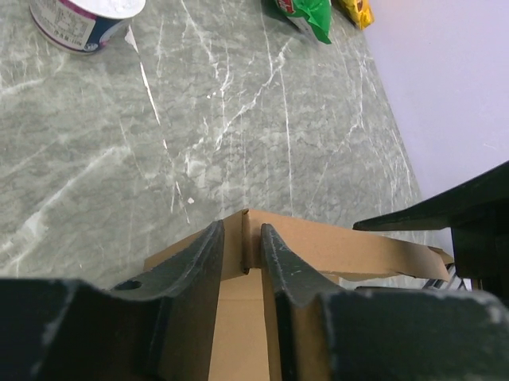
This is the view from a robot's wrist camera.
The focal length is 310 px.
Image-space vertical direction needed to move the box seen at 351,254 onto the green chip bag seen at 310,15: up or down?
up

Right or left? Which way must the yogurt cup seen at 80,27 be moved for it to appear horizontally centred in the photo?
right

To bring the yogurt cup seen at 80,27 over to the box seen at 351,254, does the robot need to move it down or up in the image?
down

